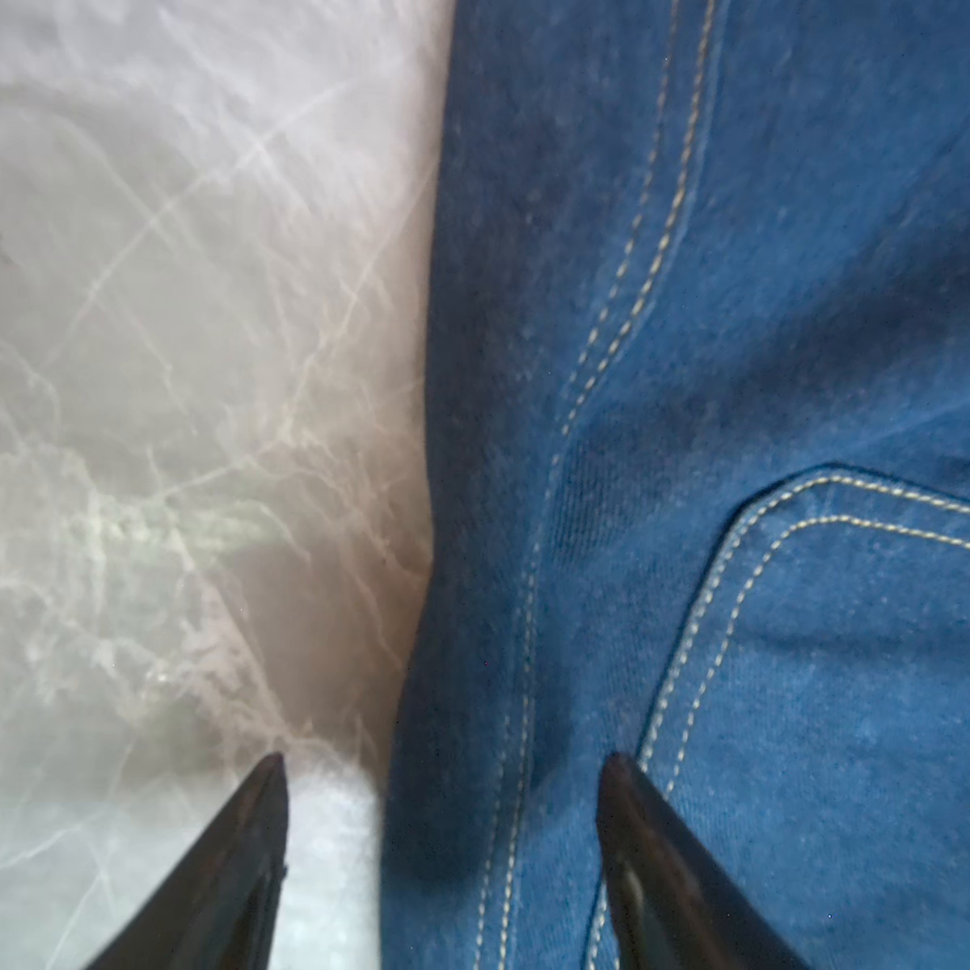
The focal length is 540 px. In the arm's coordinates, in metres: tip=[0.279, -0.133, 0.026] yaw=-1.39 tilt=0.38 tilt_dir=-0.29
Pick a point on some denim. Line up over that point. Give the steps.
Denim: pixel (835, 389)
Where the gripper would land: (432, 750)
Offset right in the picture ≈ 0.067 m
Offset up in the picture ≈ 0.065 m
Picture right, in the arm's axes = (cos(yaw), sin(yaw)) = (cos(-1.39), sin(-1.39)) = (0.180, -0.984)
Picture up, in the arm's axes = (-sin(yaw), cos(yaw)) = (0.984, 0.180)
Move = offset right × picture right + offset up × picture up = 0.067 × (0.180, -0.984) + 0.065 × (0.984, 0.180) = (0.076, -0.054) m
New position = tip + move = (0.279, -0.133) + (0.076, -0.054) = (0.355, -0.187) m
Distance to move = √(0.076² + (-0.054)²) = 0.093 m
Lined up before the move (within 0.02 m)? 0.093 ≥ 0.02, so no
